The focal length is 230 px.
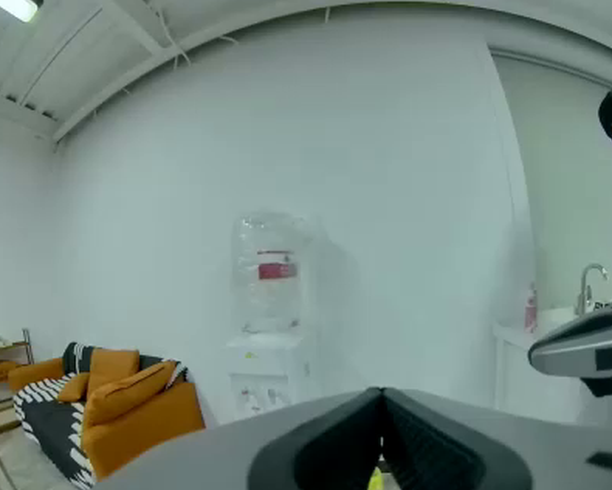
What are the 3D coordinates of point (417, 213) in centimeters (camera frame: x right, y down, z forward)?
(48.0, -15.0, 94.3)

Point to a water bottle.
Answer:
[270, 273]

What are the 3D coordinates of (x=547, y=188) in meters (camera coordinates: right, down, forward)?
(1.233, -0.354, 0.802)

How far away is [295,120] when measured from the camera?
3.930 feet

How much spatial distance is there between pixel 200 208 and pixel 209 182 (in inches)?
5.88

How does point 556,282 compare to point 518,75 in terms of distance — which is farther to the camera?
point 518,75

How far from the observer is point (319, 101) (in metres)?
1.17

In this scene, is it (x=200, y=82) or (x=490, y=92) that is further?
(x=200, y=82)

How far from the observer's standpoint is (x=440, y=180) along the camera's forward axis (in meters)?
0.93

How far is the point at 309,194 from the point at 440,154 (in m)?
0.65

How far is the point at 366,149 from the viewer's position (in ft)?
3.46

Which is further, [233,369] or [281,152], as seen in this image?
[281,152]

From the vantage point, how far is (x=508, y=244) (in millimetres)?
791

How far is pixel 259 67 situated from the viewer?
4.437 ft

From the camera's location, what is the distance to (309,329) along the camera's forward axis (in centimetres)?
99.4

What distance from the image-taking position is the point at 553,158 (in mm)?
803

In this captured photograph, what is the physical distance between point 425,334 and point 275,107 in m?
1.39

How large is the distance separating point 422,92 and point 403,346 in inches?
50.31
